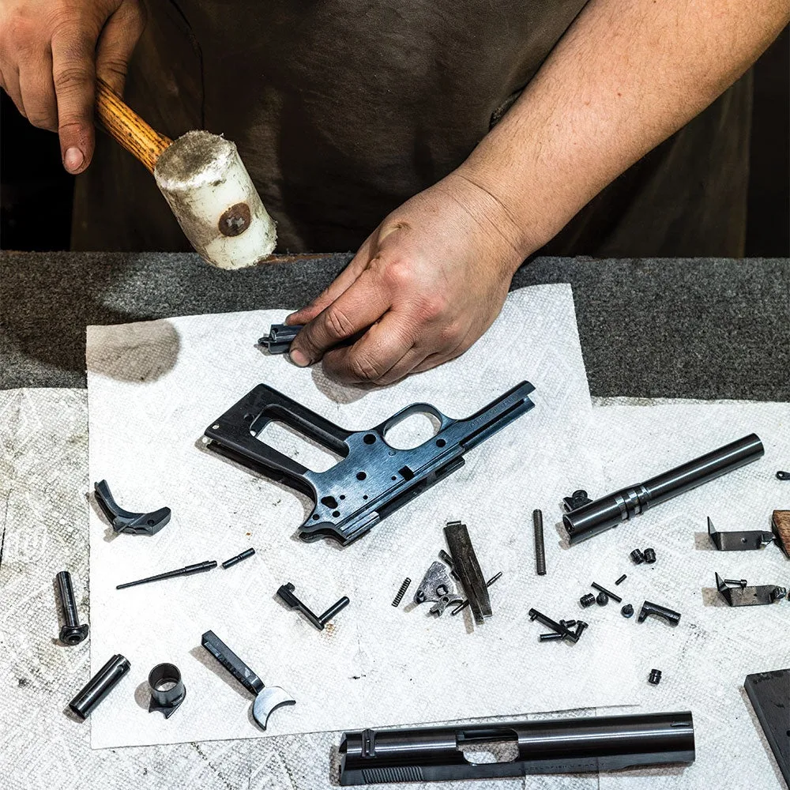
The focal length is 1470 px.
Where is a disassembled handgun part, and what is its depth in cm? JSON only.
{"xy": [522, 736], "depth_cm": 78.3}
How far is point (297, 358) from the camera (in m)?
0.917
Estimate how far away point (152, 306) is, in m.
0.956
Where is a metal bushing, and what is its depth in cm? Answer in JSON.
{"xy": [166, 689], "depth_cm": 79.3}
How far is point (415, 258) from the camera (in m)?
0.873
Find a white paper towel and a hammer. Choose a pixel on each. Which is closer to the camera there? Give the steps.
White paper towel: pixel (265, 518), depth ≈ 86.3 cm
Hammer: pixel (197, 185), depth ≈ 75.0 cm
Depths: 75.0 < 86.3
Answer: hammer
